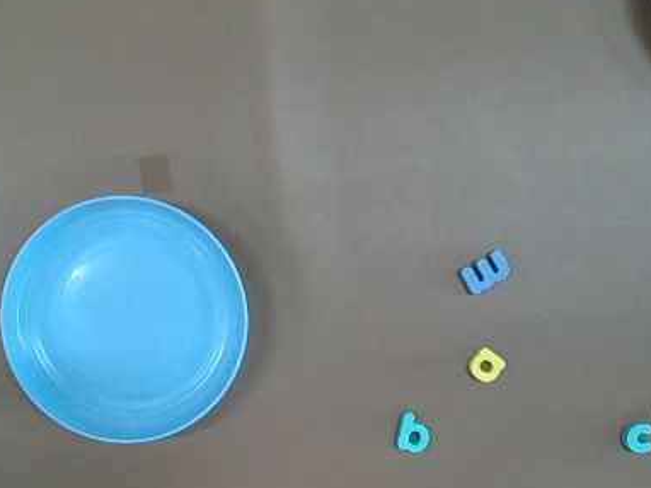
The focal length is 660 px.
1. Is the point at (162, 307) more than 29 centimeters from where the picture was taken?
Yes.
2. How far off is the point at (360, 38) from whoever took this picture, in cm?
55.4 centimeters.
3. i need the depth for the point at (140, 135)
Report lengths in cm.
53.6 centimeters.
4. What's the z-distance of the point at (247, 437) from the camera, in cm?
53.9 centimeters.
